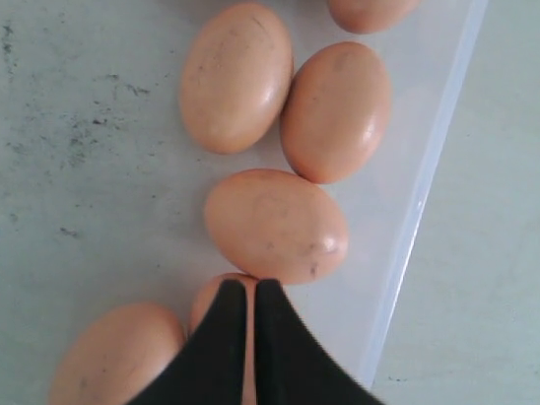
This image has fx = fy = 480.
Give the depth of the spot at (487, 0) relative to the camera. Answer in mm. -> Estimated at 239 mm.
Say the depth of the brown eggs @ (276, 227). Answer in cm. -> 17.6 cm from the camera.
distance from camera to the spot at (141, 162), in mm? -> It's 202 mm away.
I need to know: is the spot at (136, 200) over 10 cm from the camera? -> Yep
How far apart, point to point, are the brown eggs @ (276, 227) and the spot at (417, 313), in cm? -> My estimate is 10.1 cm.
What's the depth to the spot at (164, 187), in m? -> Close to 0.204 m.
